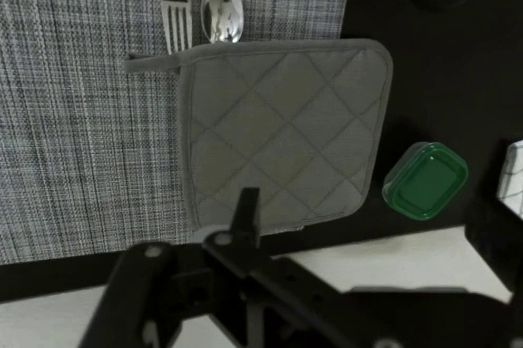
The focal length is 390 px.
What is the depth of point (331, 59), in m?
0.346
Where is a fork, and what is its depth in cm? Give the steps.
Position in the image: (179, 21)
Endpoints: (161, 13), (191, 11)
Apparent size = √((191 − 161)² + (13 − 11)²) = 30 px
Actual size ≈ 2.2 cm
Depth = focal length × actual size / apparent size = 390 × 2.2 / 30 = 28.6 cm
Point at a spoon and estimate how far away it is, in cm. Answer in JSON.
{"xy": [223, 13], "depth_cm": 29.5}
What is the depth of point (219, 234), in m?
0.115
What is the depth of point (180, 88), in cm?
30.1
